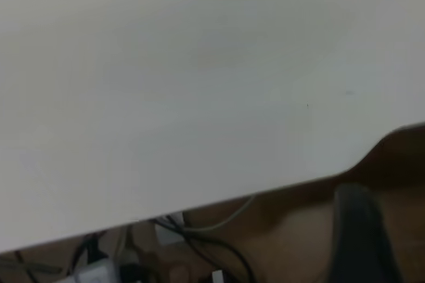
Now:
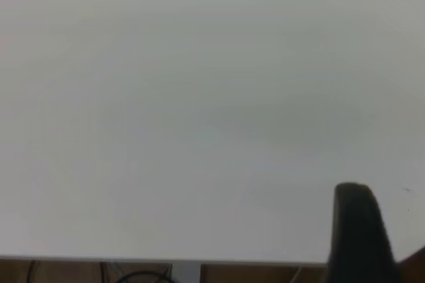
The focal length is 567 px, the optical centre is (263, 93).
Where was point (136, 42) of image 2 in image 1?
[27, 0]
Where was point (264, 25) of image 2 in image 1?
out of view
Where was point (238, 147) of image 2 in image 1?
[168, 92]
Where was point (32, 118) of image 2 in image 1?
out of view
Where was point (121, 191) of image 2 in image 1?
[56, 166]
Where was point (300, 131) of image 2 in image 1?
[228, 58]
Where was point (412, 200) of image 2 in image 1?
[355, 103]
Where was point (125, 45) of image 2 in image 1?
[15, 6]
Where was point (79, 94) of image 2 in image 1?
out of view
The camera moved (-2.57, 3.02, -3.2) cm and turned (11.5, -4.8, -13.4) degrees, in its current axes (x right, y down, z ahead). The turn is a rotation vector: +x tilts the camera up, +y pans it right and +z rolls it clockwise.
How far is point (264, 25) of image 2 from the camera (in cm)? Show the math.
In image 1: out of view, so can't triangulate
Estimated depth ≈ 54.7 cm
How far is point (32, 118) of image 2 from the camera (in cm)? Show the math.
In image 1: out of view, so can't triangulate
Estimated depth ≈ 51.1 cm
